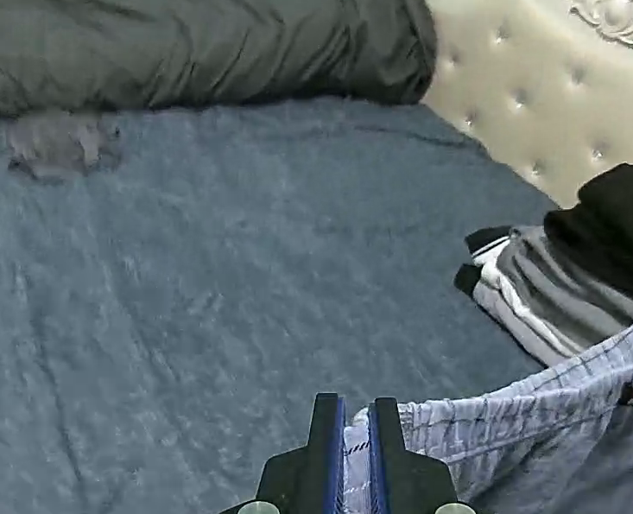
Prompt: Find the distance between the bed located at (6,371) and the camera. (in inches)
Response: The bed located at (6,371) sits about 18.1 in away.

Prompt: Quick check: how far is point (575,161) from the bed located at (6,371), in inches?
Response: About 35.3 in apart.

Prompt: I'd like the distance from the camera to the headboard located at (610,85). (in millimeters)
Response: The depth is 763 mm.

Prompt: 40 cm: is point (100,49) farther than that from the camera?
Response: Yes

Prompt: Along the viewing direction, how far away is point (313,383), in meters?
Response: 0.543 m, roughly.

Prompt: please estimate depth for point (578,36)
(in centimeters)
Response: Around 80.5 cm.

